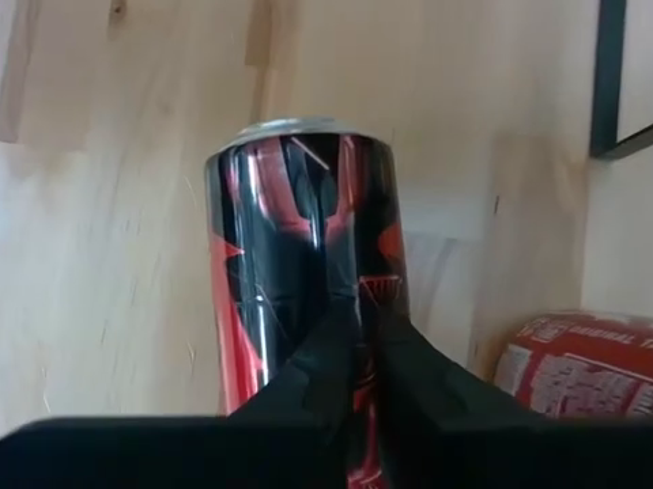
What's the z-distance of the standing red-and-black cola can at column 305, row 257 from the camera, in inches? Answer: 4.5 in from the camera.
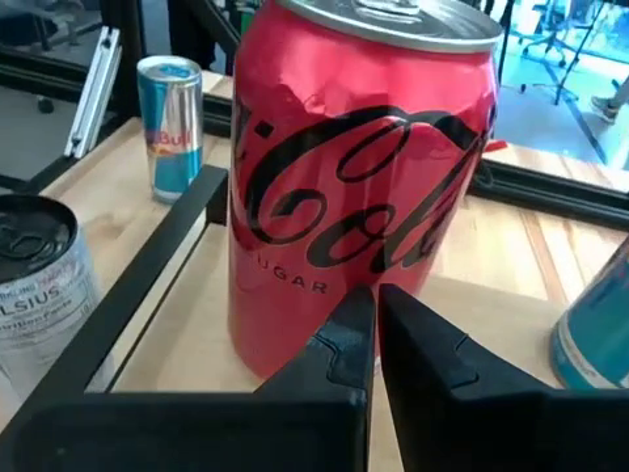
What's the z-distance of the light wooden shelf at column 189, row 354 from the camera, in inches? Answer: 6.3 in from the camera.
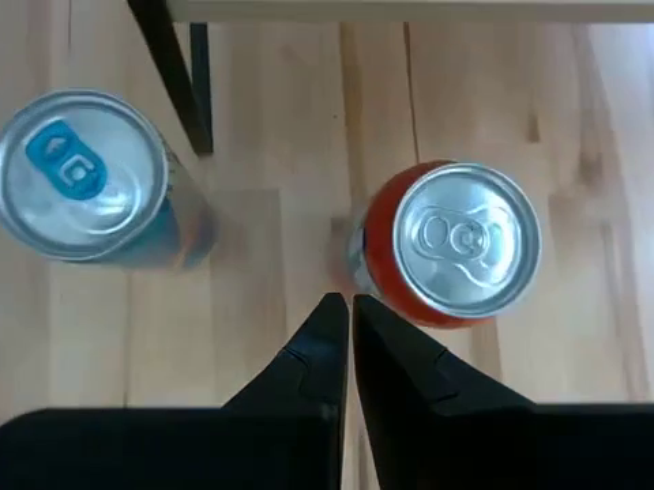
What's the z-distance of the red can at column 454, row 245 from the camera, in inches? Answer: 6.2 in from the camera.
